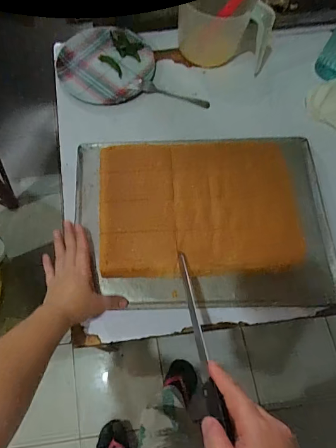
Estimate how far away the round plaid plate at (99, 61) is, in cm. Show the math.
Edge pixels: (55, 66), (155, 66)
Actual size ≈ 22.0 cm
Size in the image = 155 - 55 = 100 px
Focal length ≈ 350 px
Depth = focal length · actual size / size in the image = 350 · 22.0 / 100 = 77.0 cm
